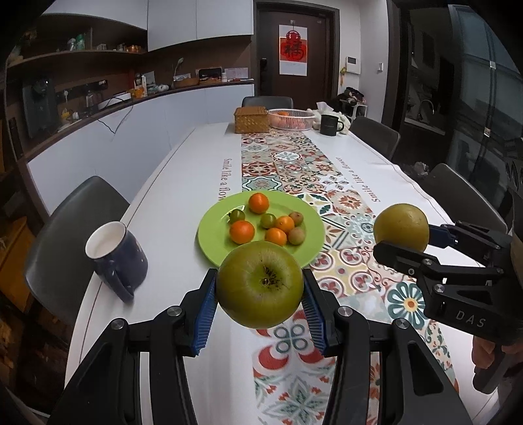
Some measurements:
In the robot's view, is the green apple at (x=261, y=283) narrower than 0.9 inches? Return a boolean.
false
Seen from the camera, does the green plate at (x=214, y=232) appear closer or farther than the green apple at (x=261, y=283)?
farther
